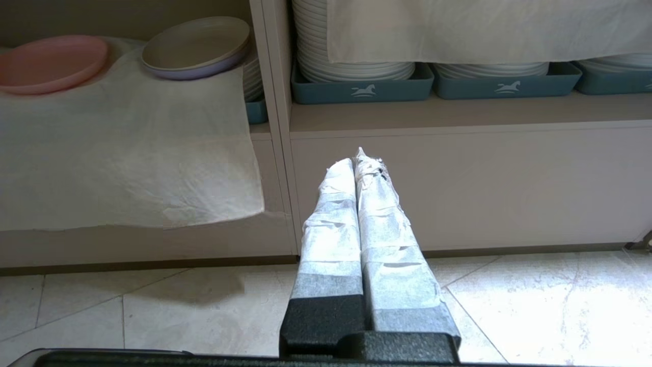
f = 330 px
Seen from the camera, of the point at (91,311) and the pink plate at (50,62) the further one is the point at (91,311).
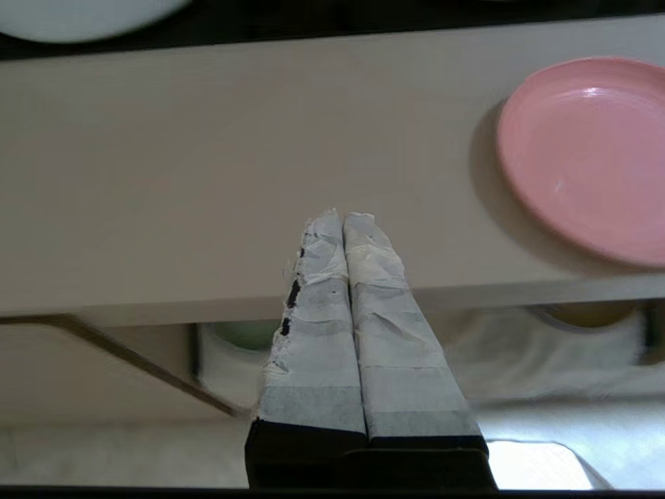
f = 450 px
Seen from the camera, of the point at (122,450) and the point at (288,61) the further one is the point at (122,450).
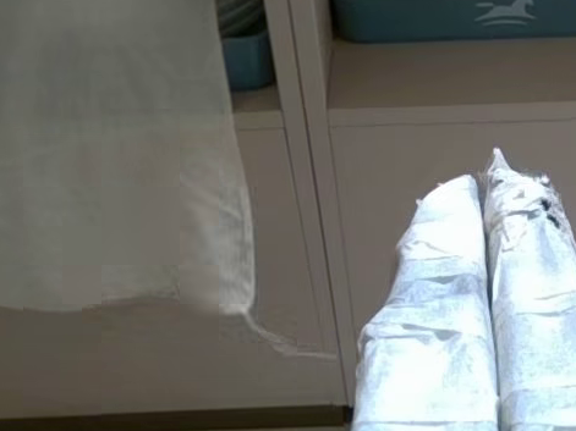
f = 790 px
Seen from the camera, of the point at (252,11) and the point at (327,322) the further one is the point at (327,322).
